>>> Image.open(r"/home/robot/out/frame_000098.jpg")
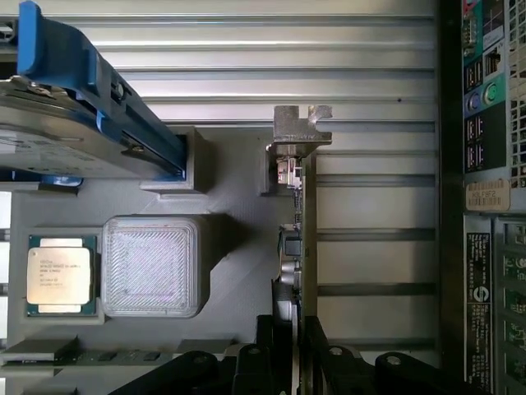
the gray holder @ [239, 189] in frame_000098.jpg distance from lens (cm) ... 23.0
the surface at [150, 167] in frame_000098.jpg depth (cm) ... 17.4
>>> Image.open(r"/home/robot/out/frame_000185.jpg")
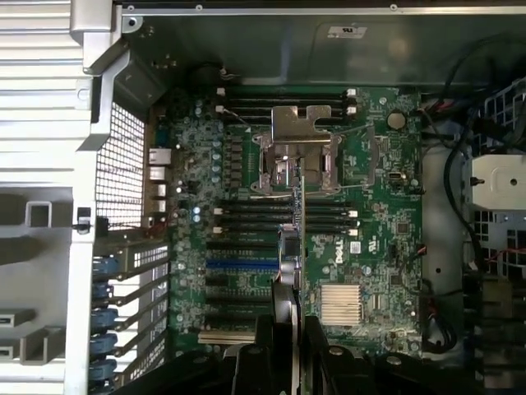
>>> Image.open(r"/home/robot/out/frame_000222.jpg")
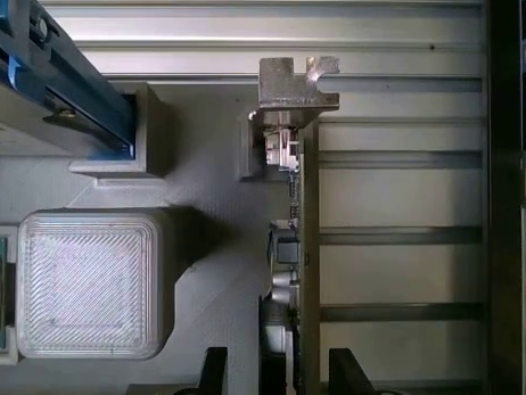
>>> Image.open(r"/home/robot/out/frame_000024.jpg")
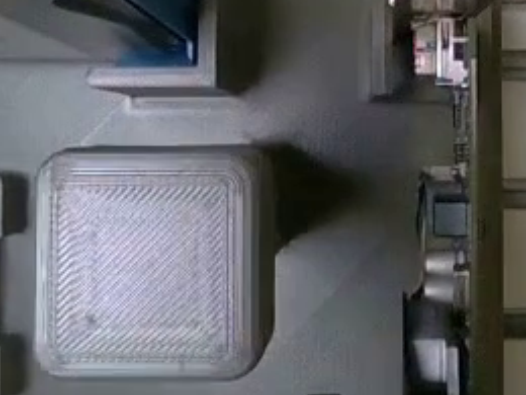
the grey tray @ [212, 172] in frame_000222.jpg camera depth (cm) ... 22.5
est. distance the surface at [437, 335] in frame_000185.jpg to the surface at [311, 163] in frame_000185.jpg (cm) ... 23.8
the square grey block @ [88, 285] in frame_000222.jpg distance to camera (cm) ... 8.2
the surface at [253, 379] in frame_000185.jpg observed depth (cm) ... 8.1
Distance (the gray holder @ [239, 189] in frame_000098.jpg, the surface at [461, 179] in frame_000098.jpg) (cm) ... 15.1
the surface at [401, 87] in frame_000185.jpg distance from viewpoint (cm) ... 37.3
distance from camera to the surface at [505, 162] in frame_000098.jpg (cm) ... 17.9
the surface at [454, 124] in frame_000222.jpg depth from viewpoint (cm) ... 23.8
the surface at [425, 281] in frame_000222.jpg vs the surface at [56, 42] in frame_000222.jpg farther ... surface at [425, 281] in frame_000222.jpg
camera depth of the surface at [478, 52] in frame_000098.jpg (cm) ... 20.1
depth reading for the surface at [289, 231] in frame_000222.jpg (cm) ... 16.5
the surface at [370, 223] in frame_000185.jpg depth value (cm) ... 36.6
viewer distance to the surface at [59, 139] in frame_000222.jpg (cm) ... 16.4
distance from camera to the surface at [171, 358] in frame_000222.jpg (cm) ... 22.1
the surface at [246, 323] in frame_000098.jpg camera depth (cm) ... 22.5
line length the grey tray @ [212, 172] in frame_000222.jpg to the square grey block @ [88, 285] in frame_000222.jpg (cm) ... 14.6
